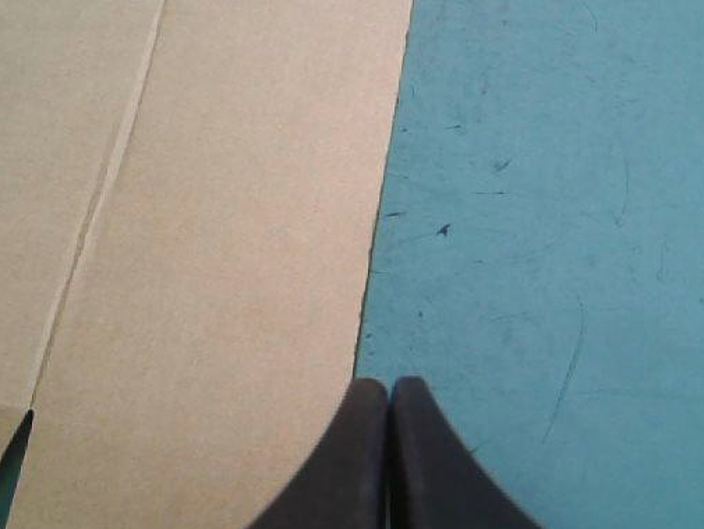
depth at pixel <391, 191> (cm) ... 25
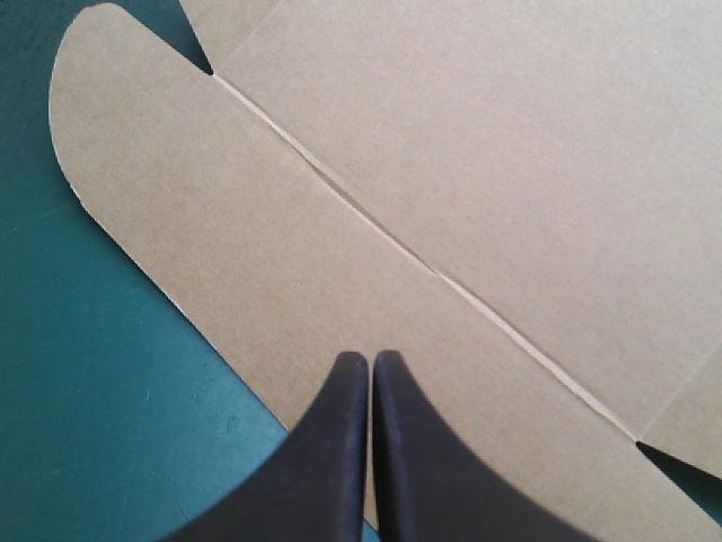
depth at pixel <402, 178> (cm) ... 29
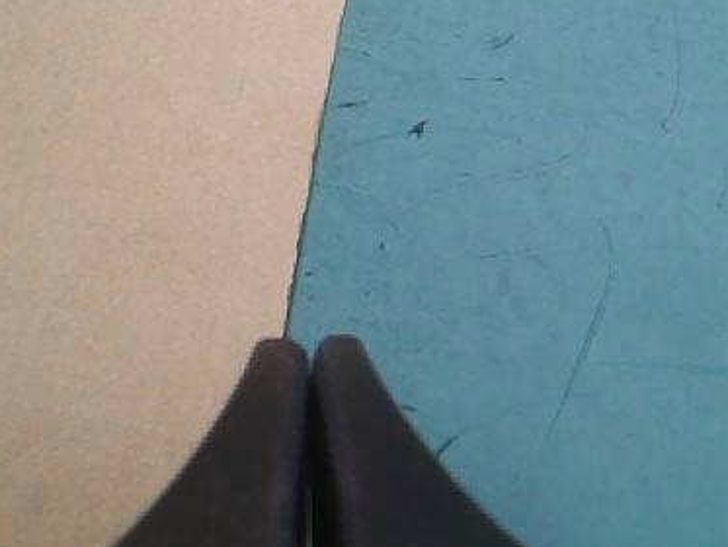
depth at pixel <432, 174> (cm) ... 24
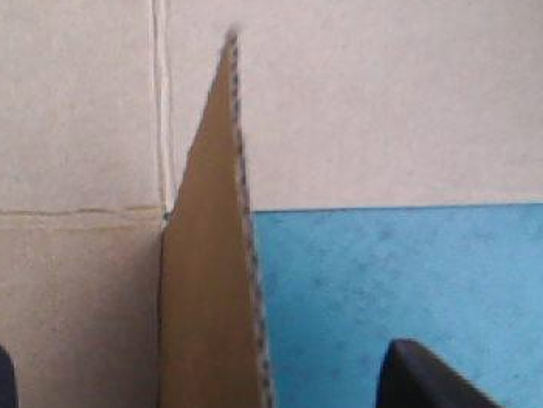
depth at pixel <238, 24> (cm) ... 19
